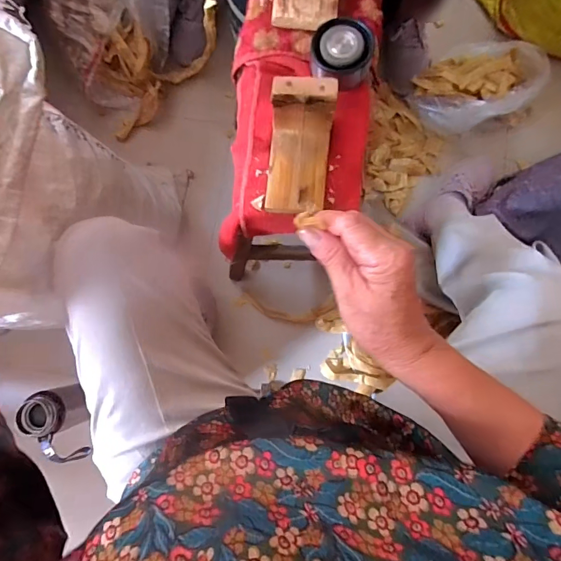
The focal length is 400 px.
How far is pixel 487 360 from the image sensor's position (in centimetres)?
47.1

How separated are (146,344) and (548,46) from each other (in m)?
1.04

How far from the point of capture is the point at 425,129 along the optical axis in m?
0.89

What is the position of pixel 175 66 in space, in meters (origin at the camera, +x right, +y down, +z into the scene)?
(-0.243, -0.494, 0.916)

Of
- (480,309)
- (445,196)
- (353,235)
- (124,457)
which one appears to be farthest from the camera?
(445,196)

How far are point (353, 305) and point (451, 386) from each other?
91 millimetres

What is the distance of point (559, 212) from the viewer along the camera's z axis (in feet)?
2.38

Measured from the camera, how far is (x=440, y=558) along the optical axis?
0.22m

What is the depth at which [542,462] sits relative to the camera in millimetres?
290

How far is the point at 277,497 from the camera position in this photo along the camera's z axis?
0.24 meters

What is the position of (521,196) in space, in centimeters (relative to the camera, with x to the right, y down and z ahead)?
(44.0, -15.4, 75.9)

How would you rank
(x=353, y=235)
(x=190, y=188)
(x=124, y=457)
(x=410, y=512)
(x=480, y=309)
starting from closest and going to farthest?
(x=410, y=512) < (x=353, y=235) < (x=124, y=457) < (x=480, y=309) < (x=190, y=188)

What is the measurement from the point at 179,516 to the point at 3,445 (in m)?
0.14

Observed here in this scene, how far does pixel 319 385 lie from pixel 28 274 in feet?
1.14

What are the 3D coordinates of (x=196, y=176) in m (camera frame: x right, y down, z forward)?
(-0.188, -0.232, 0.893)

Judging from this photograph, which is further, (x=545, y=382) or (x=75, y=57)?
(x=75, y=57)

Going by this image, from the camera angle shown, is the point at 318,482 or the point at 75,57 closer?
the point at 318,482

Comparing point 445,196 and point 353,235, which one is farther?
point 445,196

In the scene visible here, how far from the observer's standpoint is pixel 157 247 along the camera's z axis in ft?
1.45

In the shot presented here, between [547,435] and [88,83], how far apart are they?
3.179ft

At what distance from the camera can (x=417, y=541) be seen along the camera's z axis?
0.742 feet

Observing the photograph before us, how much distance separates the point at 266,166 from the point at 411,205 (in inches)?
20.79

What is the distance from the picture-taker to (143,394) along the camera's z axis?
0.41m
